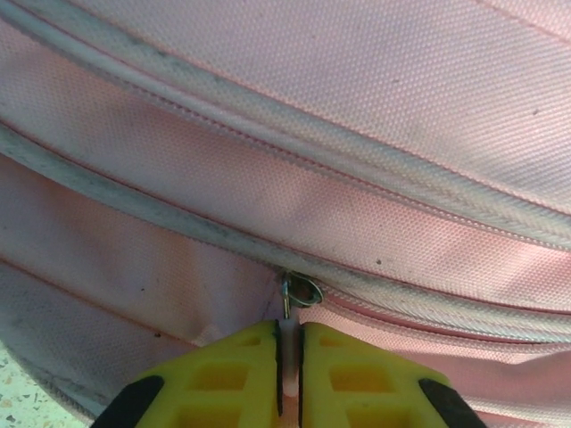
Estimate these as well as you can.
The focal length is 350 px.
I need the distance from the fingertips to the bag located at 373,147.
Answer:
~5.6 cm
